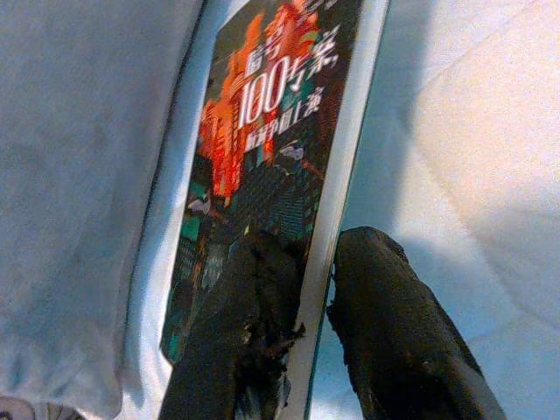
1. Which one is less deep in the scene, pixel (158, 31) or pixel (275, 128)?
pixel (275, 128)
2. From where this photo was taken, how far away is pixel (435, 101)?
roughly 145 millimeters
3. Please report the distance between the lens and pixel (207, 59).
roughly 254 millimeters
